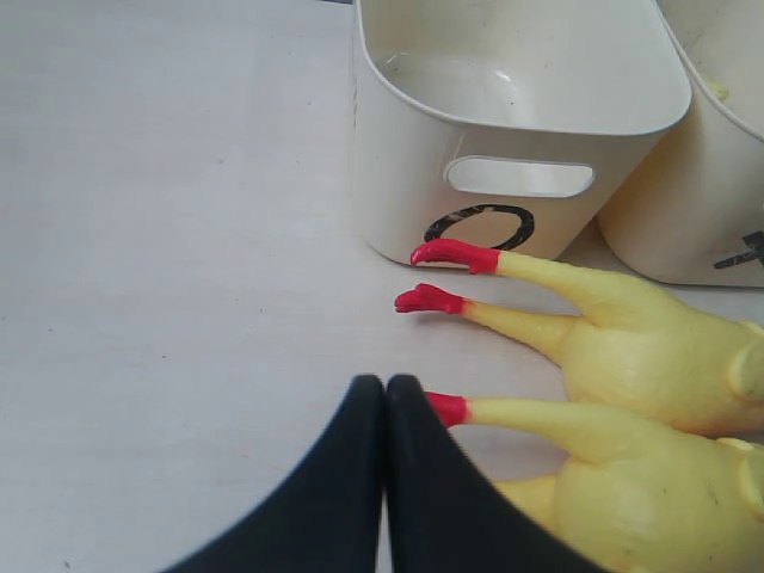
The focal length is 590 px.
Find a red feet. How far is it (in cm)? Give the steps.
Position in the image: (481, 259)
Edge pixels: (416, 249), (497, 261)
Span in the image = √((497 − 416)² + (261 − 249)²) = 82 px
True span ≈ 4.4 cm
Depth = focal length × true span / span in the image = 590 × 4.4 / 82 = 31.7 cm
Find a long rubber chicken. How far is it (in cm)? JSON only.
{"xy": [640, 351], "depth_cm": 29.2}
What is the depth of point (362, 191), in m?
0.366
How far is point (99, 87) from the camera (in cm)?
44.7
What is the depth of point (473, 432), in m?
0.340
